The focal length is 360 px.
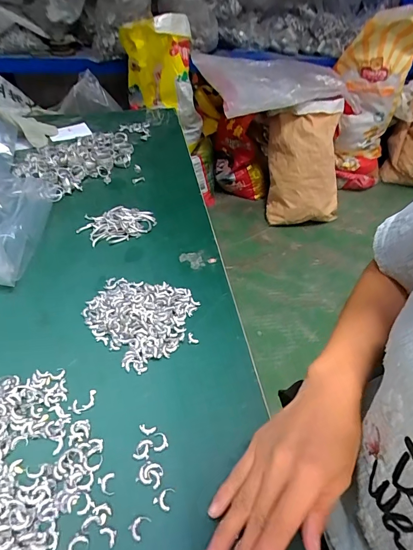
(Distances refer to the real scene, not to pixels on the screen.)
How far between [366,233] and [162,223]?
1380 mm

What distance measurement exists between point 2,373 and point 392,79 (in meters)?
1.885

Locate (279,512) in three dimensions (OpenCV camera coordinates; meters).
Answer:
(0.048, 0.157, 0.237)

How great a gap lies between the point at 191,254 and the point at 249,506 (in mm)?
286

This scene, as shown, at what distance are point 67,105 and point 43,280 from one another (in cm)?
135.5

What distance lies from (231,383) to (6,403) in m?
0.202

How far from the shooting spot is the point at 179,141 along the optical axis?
69.0 cm

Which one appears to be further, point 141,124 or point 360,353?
point 141,124

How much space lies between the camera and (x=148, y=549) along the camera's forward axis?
253mm

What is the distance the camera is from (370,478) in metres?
0.271

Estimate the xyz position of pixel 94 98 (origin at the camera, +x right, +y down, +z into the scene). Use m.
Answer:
(-0.479, -0.755, 1.544)

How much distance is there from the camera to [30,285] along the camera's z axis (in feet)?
1.371

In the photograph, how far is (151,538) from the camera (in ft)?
0.847

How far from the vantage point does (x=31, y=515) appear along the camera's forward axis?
263 millimetres

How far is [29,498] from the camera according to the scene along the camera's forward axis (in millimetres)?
270

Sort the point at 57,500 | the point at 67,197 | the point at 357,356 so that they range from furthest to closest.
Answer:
the point at 67,197, the point at 357,356, the point at 57,500

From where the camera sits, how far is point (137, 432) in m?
0.308

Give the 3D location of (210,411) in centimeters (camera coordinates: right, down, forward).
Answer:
(0.3, 12.1, 32.1)

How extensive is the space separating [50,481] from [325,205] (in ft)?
5.199

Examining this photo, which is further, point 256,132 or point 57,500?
point 256,132

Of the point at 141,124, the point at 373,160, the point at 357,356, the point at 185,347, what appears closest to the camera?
the point at 357,356

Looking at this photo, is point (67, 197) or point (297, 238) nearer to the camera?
point (67, 197)

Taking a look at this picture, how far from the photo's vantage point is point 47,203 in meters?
0.530
